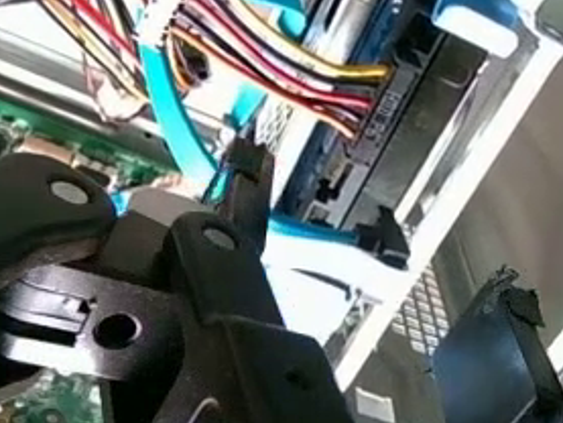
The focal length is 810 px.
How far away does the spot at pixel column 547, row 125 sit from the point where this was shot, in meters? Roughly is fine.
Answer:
0.29 m
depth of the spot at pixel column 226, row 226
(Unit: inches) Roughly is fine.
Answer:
5 in
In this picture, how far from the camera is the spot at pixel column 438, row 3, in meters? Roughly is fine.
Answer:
0.16 m
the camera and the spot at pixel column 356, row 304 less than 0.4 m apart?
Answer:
yes
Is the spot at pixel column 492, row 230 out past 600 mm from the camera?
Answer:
no
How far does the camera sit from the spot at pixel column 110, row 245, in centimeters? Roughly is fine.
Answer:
11 cm
